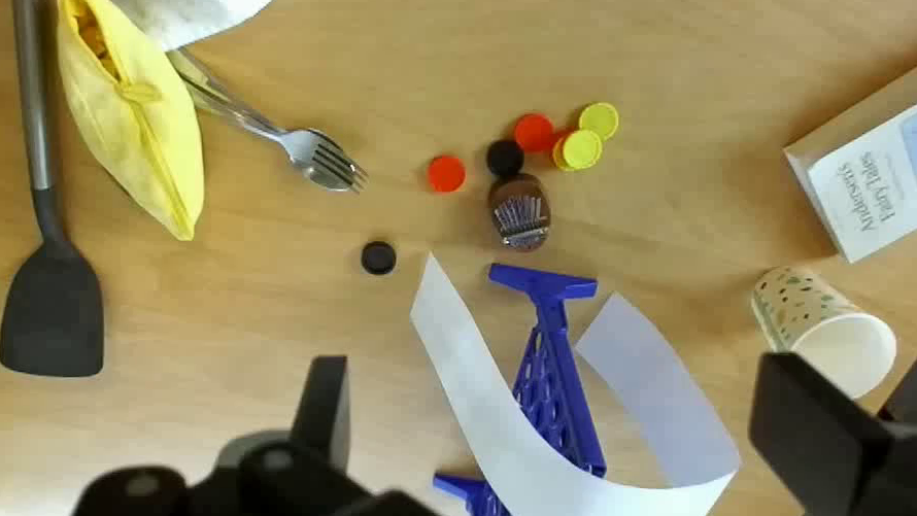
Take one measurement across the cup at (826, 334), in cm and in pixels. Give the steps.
Actual size: about 13.5 cm
Opposite edges: (756, 282), (885, 378)
Size in the image = sqrt((885 - 756)^2 + (378 - 282)^2) = 161 px
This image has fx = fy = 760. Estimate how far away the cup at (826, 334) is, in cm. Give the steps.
Depth = focal length * actual size / size in the image = 760 * 13.5 / 161 = 63.7 cm
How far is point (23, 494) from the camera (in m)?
0.87
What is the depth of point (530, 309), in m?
0.74
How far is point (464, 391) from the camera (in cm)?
61.3
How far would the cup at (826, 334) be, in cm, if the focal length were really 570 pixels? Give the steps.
Depth = focal length * actual size / size in the image = 570 * 13.5 / 161 = 47.8 cm
